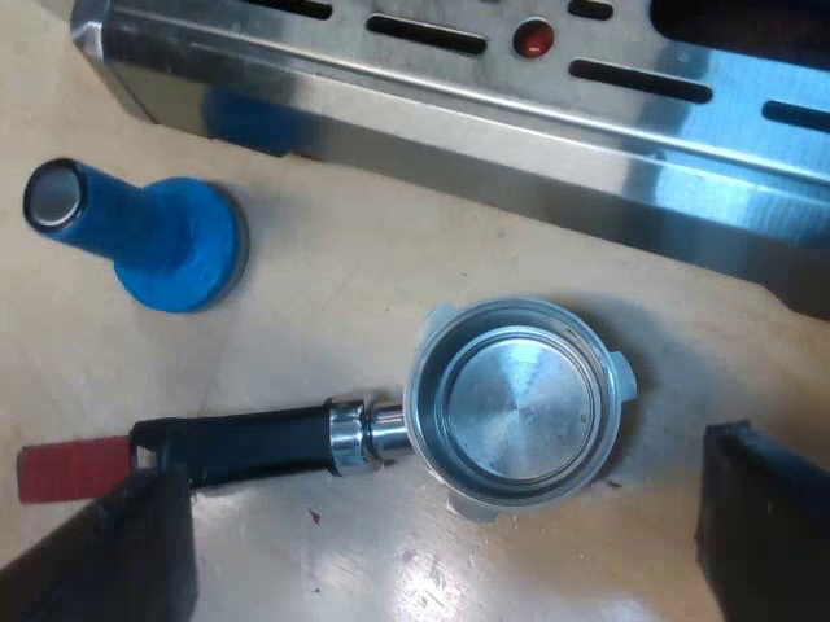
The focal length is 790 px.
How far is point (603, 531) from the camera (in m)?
0.24
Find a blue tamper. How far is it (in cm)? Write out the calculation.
Pixel: (169, 245)
Endpoints: (26, 221), (247, 255)
Apparent size = sqrt((247 - 26)^2 + (255 - 221)^2) = 224 px
Physical size ≈ 7.5 cm
Distance from the camera = focal length * physical size / apparent size = 790 * 7.5 / 224 = 26.5 cm
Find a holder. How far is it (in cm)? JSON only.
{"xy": [519, 408], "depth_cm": 23.4}
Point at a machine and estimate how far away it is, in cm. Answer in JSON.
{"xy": [519, 130], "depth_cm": 21.2}
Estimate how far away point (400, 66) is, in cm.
22.3
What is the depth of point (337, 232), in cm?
28.3
